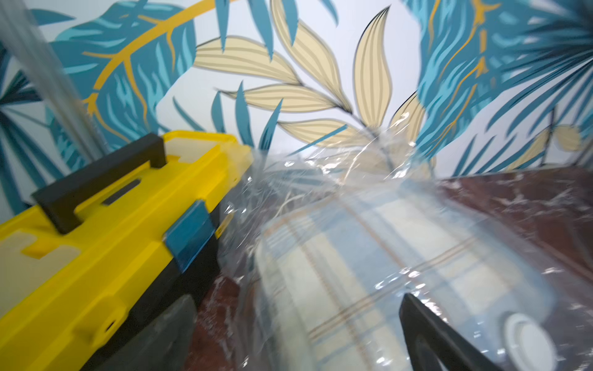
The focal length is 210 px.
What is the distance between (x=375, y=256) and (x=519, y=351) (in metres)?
0.143

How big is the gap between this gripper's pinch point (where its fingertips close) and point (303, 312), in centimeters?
17.0

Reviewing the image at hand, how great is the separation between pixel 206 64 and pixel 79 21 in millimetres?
187

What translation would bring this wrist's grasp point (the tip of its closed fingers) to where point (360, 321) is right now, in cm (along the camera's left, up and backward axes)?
(-6.7, -8.2, -12.1)

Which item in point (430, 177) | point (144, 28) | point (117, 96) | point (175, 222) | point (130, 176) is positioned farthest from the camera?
point (430, 177)

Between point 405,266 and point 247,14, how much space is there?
0.428 metres

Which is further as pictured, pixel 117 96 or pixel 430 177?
pixel 430 177

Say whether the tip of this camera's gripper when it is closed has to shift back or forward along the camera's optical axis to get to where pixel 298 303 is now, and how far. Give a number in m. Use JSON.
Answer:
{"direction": "forward", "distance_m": 0.154}

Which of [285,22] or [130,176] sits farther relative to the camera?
[285,22]

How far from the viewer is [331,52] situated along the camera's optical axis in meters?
0.387

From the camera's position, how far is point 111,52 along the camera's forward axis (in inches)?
13.64

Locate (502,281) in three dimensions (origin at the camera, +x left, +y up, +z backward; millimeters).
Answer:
(-245, -107, -245)

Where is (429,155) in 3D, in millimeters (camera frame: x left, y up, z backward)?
(-344, 70, -535)

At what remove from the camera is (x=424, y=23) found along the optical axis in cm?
38.1

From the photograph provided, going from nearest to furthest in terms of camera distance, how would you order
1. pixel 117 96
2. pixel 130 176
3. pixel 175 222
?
pixel 175 222 → pixel 130 176 → pixel 117 96

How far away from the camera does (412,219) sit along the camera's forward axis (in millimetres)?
316

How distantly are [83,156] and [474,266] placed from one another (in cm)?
66.1

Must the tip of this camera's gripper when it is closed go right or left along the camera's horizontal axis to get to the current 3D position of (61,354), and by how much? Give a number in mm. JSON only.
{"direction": "left", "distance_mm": 164}

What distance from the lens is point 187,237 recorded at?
246 mm

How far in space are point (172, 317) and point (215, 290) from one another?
29.3 cm

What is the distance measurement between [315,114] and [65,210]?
39.5cm

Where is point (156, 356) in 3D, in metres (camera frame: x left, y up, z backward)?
(0.048, -0.055, -0.071)

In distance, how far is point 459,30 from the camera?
0.393m

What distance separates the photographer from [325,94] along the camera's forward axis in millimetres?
425

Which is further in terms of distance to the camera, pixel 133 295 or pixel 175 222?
pixel 175 222

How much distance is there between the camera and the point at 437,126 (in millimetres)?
495

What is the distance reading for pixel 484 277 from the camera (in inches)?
9.75
